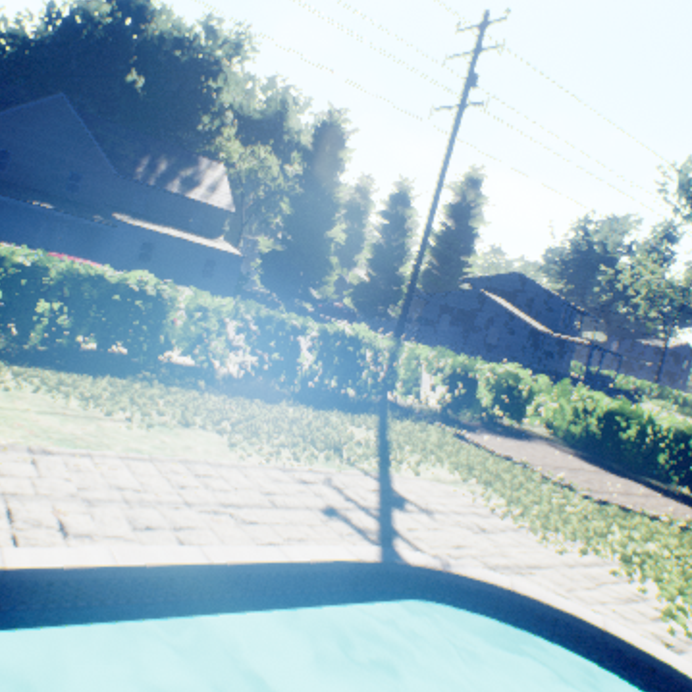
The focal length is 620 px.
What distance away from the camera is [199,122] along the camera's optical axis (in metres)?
60.9

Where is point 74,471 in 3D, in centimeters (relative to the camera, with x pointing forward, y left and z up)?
(660, 292, -130)

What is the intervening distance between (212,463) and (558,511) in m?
6.09

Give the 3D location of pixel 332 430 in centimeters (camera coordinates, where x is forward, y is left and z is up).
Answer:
(1185, 30, -152)

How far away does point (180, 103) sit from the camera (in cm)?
5582

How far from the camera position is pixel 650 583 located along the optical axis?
8.82 metres

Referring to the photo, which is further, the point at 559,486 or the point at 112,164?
the point at 112,164

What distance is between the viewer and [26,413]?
26.0 ft

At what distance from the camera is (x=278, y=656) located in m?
6.28

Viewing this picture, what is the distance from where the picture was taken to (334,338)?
1524 centimetres

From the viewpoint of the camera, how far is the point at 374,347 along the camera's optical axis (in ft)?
52.9

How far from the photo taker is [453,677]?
7212 mm

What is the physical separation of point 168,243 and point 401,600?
133 ft

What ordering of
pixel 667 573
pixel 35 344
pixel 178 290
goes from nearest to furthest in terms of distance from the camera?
pixel 667 573
pixel 35 344
pixel 178 290

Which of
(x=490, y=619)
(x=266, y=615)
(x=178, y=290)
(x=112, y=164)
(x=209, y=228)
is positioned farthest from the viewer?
(x=209, y=228)

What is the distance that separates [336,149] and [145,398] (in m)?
37.7

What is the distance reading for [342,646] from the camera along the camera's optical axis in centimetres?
676

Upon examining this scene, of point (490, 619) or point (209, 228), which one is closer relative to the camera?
point (490, 619)

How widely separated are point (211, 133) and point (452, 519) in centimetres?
5620

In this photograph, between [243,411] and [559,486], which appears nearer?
[243,411]

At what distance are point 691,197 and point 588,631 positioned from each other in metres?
28.8

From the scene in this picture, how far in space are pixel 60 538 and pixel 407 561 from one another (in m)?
3.51

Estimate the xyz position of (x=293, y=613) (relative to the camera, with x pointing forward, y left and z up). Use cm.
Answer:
(628, 53, -254)
